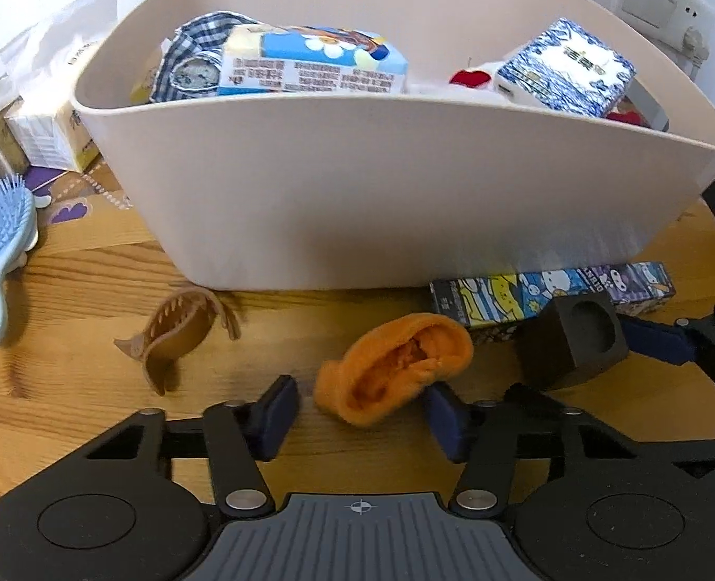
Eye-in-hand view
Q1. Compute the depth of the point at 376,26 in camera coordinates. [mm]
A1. Somewhere near 245 mm.

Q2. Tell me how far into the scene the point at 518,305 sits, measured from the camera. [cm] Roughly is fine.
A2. The depth is 17 cm.

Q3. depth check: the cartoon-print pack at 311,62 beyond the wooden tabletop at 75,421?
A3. no

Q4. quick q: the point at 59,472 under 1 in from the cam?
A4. no

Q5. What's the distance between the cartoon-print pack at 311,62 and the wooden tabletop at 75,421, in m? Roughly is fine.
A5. Somewhere around 0.20 m.

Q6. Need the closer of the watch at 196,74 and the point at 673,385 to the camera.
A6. The watch at 196,74 is nearer the lens.

